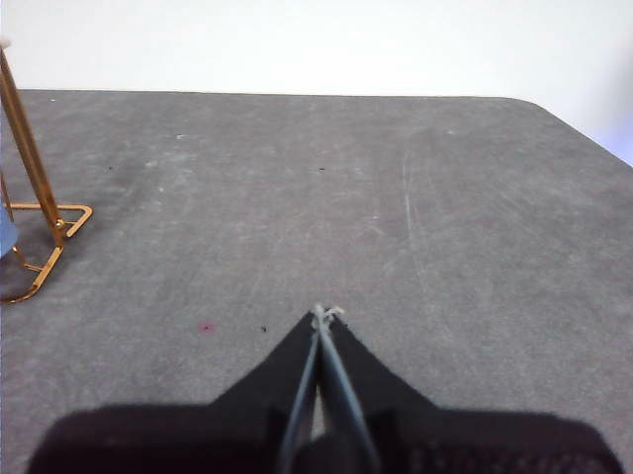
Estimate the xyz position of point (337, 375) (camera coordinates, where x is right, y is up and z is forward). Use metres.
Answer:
(0.003, -0.030, 0.094)

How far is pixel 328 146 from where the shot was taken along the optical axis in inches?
21.53

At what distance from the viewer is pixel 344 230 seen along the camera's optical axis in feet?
1.281

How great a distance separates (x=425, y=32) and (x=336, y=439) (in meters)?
0.714

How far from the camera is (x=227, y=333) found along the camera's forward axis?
28.4 cm

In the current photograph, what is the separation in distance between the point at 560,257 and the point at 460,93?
457mm

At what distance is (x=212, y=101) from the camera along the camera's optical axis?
67.0 centimetres

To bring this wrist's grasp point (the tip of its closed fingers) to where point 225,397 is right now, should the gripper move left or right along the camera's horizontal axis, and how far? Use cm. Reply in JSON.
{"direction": "left", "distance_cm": 1.8}

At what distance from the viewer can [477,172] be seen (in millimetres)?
503

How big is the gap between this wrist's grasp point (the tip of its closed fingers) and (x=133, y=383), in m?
0.166

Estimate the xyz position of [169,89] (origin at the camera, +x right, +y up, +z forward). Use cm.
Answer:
(-24.3, 23.0, 70.3)

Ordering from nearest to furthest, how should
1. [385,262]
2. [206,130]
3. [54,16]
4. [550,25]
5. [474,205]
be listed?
[385,262]
[474,205]
[206,130]
[54,16]
[550,25]

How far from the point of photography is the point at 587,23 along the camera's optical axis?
69.8cm

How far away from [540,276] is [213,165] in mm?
337

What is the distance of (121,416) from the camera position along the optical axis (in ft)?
0.180

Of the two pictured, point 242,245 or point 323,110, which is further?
point 323,110

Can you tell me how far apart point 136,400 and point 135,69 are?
1.933 feet

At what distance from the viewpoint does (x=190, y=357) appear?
265 mm

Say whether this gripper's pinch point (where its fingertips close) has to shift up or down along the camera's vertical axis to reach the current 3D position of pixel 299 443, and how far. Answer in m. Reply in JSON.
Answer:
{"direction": "down", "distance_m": 0.017}

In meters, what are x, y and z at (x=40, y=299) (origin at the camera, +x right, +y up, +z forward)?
(-0.190, -0.043, 0.300)

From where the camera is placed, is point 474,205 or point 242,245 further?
point 474,205

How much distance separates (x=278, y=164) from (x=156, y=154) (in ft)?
0.451

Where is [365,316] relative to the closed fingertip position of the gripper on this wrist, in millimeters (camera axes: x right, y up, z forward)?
(28, -29, 168)

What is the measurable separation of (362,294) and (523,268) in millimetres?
137

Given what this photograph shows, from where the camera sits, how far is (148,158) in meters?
0.491

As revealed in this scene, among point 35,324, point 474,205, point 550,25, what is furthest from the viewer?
point 550,25
